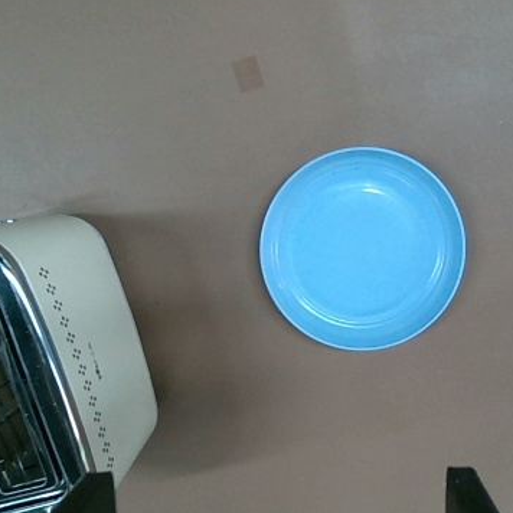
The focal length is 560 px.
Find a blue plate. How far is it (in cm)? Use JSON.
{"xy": [362, 234], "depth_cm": 55.3}
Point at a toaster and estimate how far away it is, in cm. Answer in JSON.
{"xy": [3, 386], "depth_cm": 42.6}
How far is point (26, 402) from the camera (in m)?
0.40
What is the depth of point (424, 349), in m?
0.58
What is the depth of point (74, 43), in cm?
52.9
